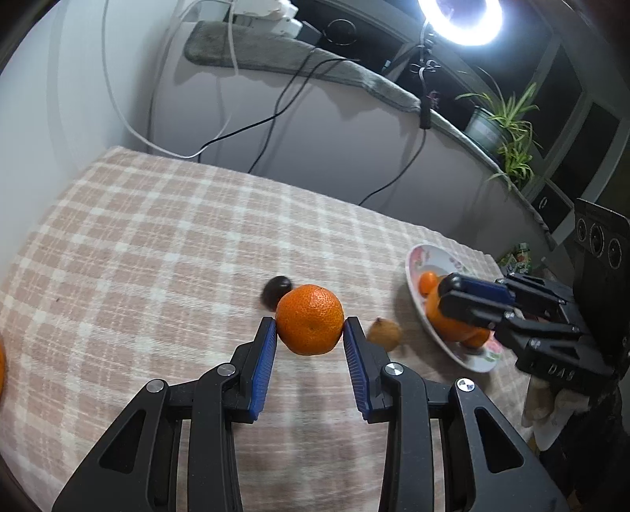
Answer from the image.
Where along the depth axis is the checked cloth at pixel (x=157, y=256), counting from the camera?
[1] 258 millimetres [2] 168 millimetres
[2] 168 millimetres

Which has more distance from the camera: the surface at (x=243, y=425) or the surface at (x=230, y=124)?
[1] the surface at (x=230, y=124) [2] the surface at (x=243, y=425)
[1] the surface at (x=230, y=124)

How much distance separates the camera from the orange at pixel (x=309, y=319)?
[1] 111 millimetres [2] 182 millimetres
[1] 111 millimetres

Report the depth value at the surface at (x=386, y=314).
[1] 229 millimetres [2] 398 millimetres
[1] 229 millimetres

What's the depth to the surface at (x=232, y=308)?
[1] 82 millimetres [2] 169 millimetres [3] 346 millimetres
[2] 169 millimetres

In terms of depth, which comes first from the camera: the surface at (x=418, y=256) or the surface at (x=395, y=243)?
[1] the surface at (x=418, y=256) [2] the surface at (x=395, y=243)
[1] the surface at (x=418, y=256)

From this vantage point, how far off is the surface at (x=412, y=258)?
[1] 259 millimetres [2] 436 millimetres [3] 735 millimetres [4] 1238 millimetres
[1] 259 millimetres

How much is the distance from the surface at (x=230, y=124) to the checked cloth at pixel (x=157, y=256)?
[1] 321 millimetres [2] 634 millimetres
[1] 321 millimetres

